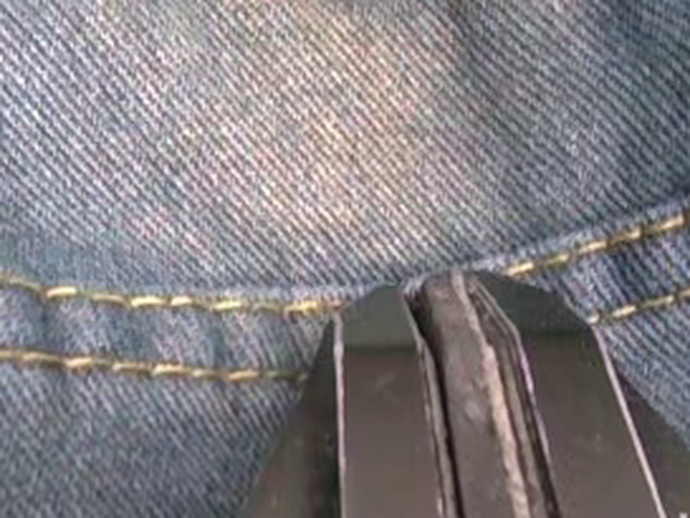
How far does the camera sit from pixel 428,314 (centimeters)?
8.0 cm.

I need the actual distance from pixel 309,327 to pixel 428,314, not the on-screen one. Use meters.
0.022 m.

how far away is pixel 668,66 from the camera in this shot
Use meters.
0.104 m.

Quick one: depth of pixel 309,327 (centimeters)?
9.9 cm.

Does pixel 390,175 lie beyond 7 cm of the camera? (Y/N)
Y.

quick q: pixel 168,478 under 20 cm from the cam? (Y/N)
Y.

